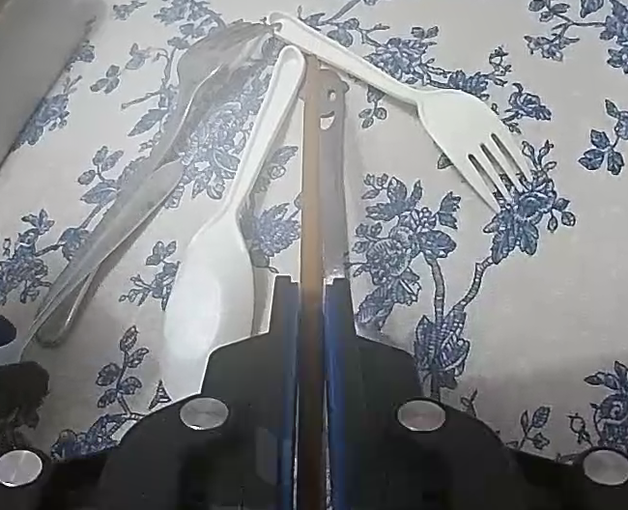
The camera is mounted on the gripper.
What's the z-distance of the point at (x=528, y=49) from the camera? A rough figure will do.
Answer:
23 cm
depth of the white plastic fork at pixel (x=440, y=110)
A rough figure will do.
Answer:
20 cm
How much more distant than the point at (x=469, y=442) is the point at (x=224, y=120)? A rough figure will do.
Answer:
17 cm
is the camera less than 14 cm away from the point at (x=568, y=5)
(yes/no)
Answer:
No
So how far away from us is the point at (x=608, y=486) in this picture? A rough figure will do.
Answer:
7 cm
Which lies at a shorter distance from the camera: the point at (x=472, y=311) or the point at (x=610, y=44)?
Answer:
The point at (x=472, y=311)
